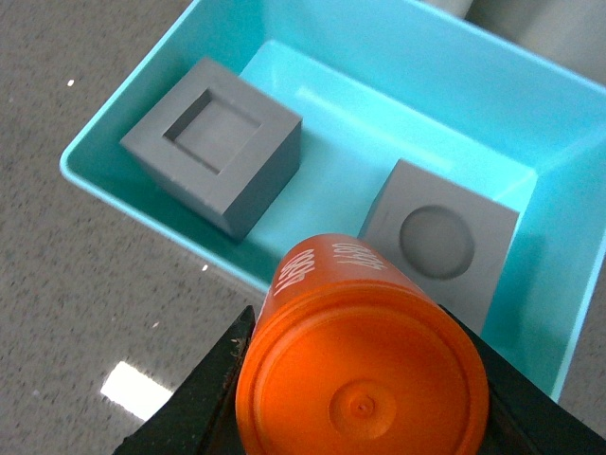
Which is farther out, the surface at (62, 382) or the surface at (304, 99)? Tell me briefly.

The surface at (304, 99) lies farther out.

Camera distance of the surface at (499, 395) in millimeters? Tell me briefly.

It's about 67 mm away.

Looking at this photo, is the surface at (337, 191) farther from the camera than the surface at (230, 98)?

Yes.

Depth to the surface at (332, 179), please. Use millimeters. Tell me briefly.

About 335 mm.

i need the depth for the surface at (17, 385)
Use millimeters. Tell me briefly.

Around 282 mm.

